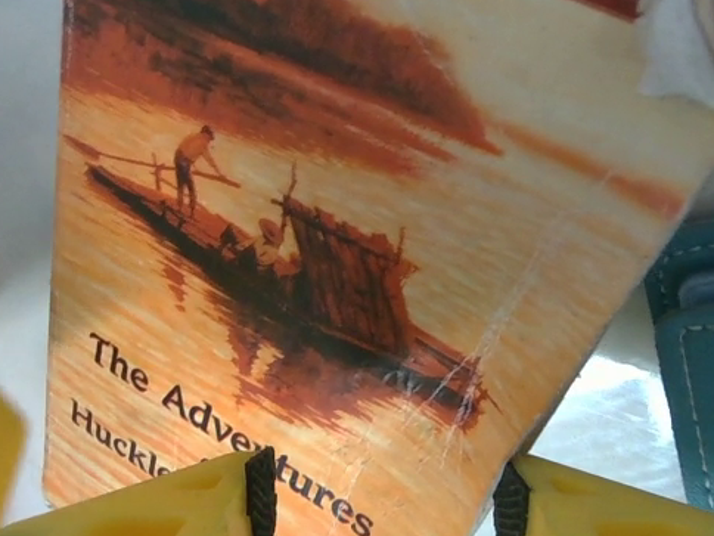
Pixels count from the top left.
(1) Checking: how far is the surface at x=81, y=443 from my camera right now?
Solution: approx. 5.7 in
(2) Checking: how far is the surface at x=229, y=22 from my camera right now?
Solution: approx. 3.4 in
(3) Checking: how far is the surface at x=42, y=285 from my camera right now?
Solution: approx. 6.4 in
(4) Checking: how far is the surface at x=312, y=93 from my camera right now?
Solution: approx. 3.3 in
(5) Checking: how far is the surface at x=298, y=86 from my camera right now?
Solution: approx. 3.3 in
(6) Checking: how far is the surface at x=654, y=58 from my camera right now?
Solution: approx. 2.5 in
